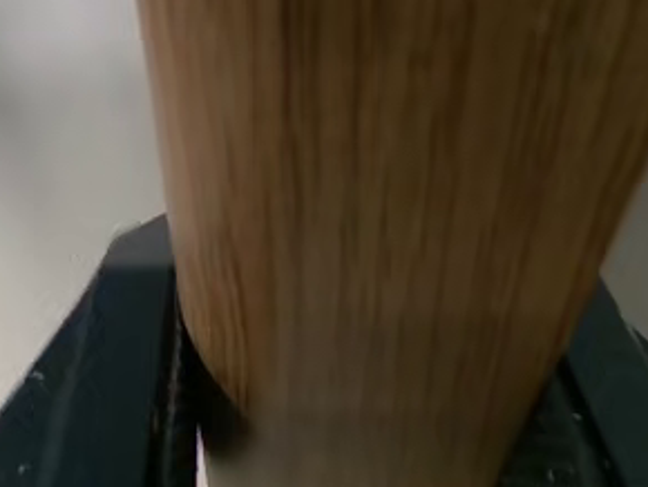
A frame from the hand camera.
[request] How much distance separates the camera from the surface at (432, 280)? (in millimeters)
[reply] 58
[request] How much distance separates the camera from the surface at (331, 465)? (in millimeters)
[reply] 74
[request] In three-dimensional space, how far apart are the surface at (94, 407) and the surface at (488, 452)? (in millimeters)
[reply] 32
[request] How far off is the surface at (260, 295) from whoever took this picture? (in millimeters)
[reply] 59
